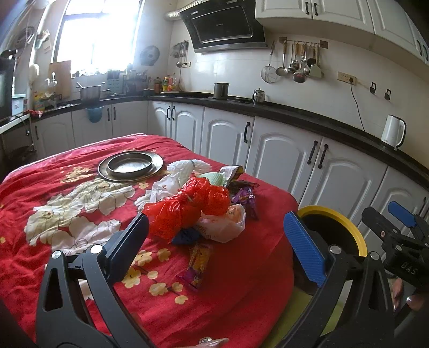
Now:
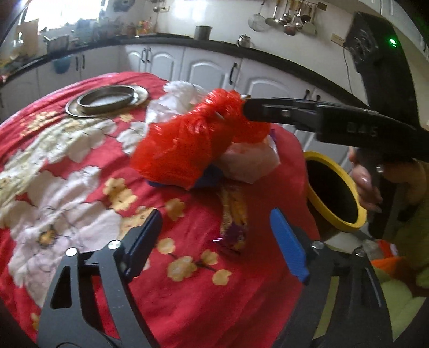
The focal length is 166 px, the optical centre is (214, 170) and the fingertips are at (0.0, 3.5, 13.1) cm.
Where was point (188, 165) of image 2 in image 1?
[167, 230]
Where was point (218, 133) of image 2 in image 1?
[186, 212]
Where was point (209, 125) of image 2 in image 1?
[181, 206]
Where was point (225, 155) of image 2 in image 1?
[200, 223]
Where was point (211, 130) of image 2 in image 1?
[182, 209]
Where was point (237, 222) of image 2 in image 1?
[195, 268]
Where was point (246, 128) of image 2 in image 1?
[209, 209]
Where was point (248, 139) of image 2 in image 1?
[214, 213]
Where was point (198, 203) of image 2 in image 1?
[180, 252]
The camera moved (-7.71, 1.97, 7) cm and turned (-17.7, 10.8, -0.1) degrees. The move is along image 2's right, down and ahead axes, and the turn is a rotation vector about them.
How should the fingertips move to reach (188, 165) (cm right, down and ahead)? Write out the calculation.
Same point in image 1: (167, 230)
Lens distortion: too large to triangulate
Depth by eye ≈ 13.2 cm
Right of the camera = (x − centre x) × depth ÷ focal length = (188 − 214) × 13.2 ÷ 166 = -2.1 cm
Down from the camera = (y − centre y) × depth ÷ focal length = (165 − 170) × 13.2 ÷ 166 = -0.4 cm
From the fingertips = (right, down, depth) − fingertips = (-2.1, -0.4, 13.2) − (0.0, 3.5, 13.1) = (-2.1, -3.9, 0.1) cm
Between the fingers? no
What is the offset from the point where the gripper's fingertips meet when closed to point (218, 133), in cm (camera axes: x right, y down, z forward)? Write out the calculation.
Same point in image 1: (186, 212)
Lens distortion: small
Corrected for the turn = (186, 212) rotated by (17.7, -10.8, 0.1) degrees = (153, 160)
Disparity in x = 153 − 218 = -65 px
Pixels from centre = 153 − 214 = -61 px
Depth = (focal length × move right − pixels from centre × move ahead) ÷ disparity = (166 × (-7.71) − (-61) × 7) ÷ (-65) = (-1279.86 − (-427)) ÷ (-65) = -852.86 ÷ (-65) = 13.1 cm
Right of the camera = (x − centre x) × depth ÷ focal length = (218 − 214) × 13.1 ÷ 166 = 0.3 cm
Down from the camera = (y − centre y) × depth ÷ focal length = (133 − 170) × 13.1 ÷ 166 = -2.9 cm
From the fingertips = (right, down, depth) − fingertips = (0.3, -2.9, 13.1) − (0.0, 3.5, 13.1) = (0.3, -6.4, 0.0) cm
Between the fingers? no
